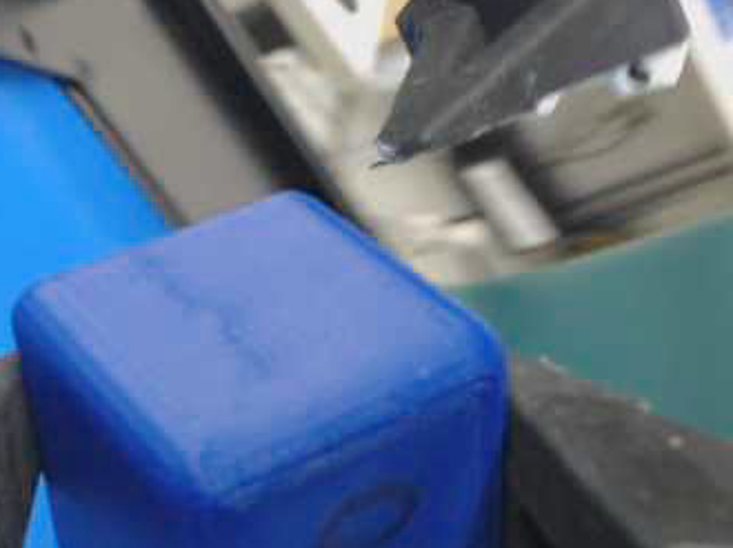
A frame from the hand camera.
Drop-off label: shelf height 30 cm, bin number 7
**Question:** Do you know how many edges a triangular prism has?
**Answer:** A triangular prism has nine edges.

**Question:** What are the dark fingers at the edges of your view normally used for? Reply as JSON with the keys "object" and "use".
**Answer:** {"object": "gripper fingers", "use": "grasping and holding objects"}

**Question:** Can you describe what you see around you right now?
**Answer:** A blue block with rounded edges is in the foreground, with dark gripper fingers on either side of it. Behind it are a bright blue area, a green surface and a dark, pointed object. The background is blurry.

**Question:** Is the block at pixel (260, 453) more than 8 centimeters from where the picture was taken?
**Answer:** yes

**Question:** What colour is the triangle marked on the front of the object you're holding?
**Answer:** It's a dark oval, not a triangle.

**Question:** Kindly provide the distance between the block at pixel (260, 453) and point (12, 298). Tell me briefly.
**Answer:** About 51.1 centimeters, straight-line.

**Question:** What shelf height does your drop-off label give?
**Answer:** The label gives a shelf height of 30 cm.

